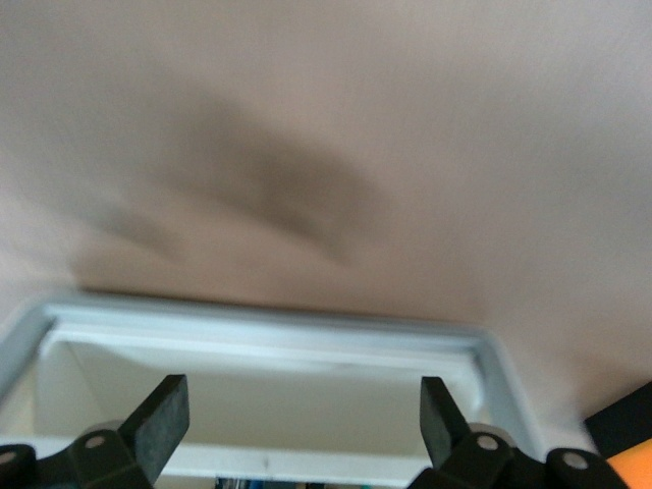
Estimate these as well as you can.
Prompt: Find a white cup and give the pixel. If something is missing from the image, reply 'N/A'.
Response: N/A

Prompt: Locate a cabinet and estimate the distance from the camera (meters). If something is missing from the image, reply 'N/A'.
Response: N/A

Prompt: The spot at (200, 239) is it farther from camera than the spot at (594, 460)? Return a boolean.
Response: true

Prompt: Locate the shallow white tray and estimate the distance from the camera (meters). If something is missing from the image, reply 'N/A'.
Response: (265, 332), 0.24 metres

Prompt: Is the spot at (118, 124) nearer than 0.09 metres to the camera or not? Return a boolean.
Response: false

